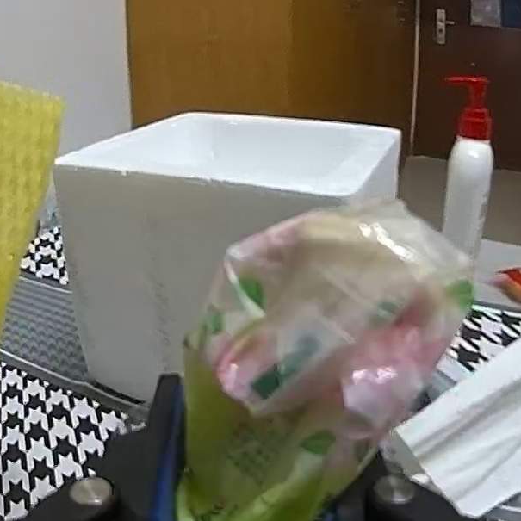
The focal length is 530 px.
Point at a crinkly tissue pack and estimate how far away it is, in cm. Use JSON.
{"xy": [308, 358], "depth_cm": 6.9}
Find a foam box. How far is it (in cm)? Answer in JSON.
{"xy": [231, 220], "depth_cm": 25.4}
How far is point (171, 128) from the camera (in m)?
0.38
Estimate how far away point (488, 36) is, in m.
3.23
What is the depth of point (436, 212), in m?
2.75
